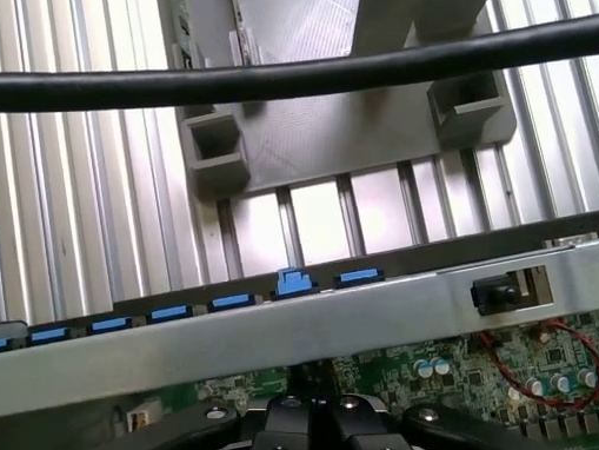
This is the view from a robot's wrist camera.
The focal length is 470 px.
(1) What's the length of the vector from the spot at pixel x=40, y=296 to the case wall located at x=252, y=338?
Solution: 23.4 cm
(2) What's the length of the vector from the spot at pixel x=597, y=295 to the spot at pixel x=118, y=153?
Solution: 27.9 cm
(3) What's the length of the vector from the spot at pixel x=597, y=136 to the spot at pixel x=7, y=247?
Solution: 38.8 cm
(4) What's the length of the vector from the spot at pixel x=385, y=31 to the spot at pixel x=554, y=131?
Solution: 12.9 cm
